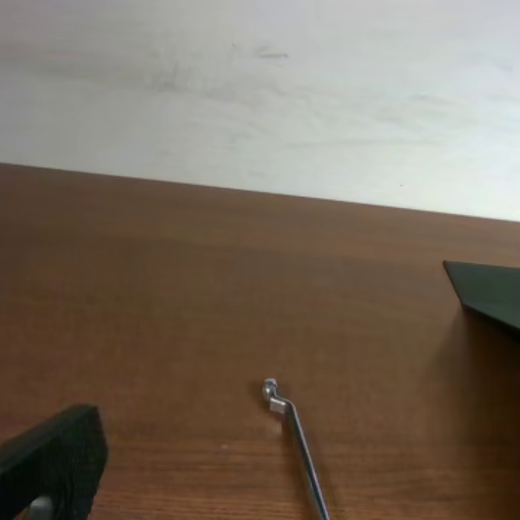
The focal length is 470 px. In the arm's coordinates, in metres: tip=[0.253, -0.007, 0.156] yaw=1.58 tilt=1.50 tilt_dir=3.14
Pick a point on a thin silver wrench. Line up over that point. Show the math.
Thin silver wrench: pixel (280, 405)
Spot straight below the gripper: below the picture
Error right in the picture ≈ -0.008 m
Error up in the picture ≈ 0.153 m
Picture right, in the arm's axes = (cos(yaw), sin(yaw)) = (cos(1.58), sin(1.58)) = (-0.009, 1.000)
Picture up, in the arm's axes = (-sin(yaw), cos(yaw)) = (-1.000, -0.009)
Move = error right * picture right + error up * picture up = -0.008 * (-0.009, 1.000) + 0.153 * (-1.000, -0.009) = (-0.153, -0.009) m
New position = tip + move = (0.253, -0.007) + (-0.153, -0.009) = (0.100, -0.016) m
Length of the move = sqrt((-0.153)^2 + (-0.009)^2) = 0.153 m
Lined up before moving (within 0.02 m)? 0.153 >= 0.02, so no
